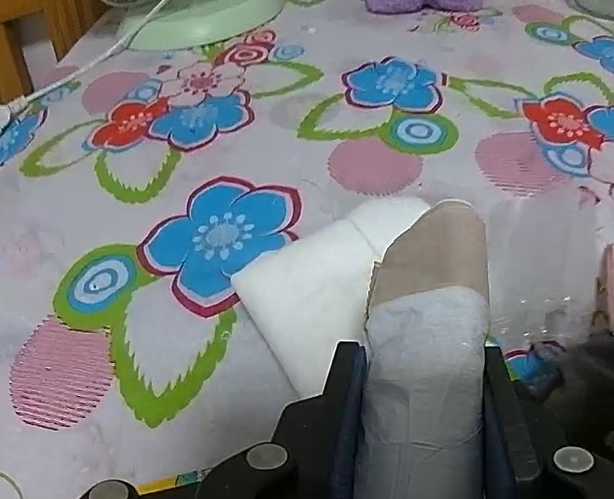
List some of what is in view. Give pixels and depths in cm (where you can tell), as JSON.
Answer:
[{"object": "clear plastic bag", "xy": [542, 258]}, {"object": "folded white cloth", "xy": [315, 283], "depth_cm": 20.5}, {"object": "tan cardboard core", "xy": [440, 253], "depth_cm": 12.7}]

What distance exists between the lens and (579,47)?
402mm

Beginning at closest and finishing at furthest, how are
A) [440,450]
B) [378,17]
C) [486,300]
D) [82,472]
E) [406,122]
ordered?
[440,450] → [486,300] → [82,472] → [406,122] → [378,17]

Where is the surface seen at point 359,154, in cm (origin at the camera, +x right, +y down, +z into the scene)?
(3.0, -5.6, 30.5)

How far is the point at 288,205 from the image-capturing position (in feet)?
0.91

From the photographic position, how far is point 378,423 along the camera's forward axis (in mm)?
103

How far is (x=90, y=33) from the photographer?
0.52m

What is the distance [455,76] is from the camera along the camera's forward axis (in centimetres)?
36.6

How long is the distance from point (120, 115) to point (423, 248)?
309 mm

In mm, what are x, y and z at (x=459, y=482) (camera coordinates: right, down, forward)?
(28, 46, 92)

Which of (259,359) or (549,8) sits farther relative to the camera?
(549,8)

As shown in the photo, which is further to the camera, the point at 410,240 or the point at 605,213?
the point at 605,213

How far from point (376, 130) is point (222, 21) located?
0.22m

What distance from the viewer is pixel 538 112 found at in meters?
0.32

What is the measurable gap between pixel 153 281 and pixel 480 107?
0.24 m

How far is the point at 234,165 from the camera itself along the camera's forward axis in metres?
0.31

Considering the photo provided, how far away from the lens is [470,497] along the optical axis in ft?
0.30

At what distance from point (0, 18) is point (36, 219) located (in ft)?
1.47
